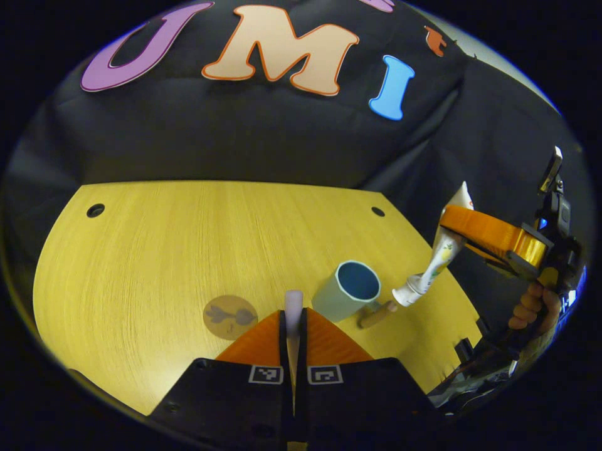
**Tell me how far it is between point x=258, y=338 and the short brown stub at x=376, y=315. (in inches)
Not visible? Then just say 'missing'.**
Close to 9.2 inches.

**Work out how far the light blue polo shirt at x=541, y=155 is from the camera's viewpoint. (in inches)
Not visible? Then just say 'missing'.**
missing

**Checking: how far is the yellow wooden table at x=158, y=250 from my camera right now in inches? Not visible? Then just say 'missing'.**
Its depth is about 11.4 inches.

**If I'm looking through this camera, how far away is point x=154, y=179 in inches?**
I'd estimate 16.7 inches.

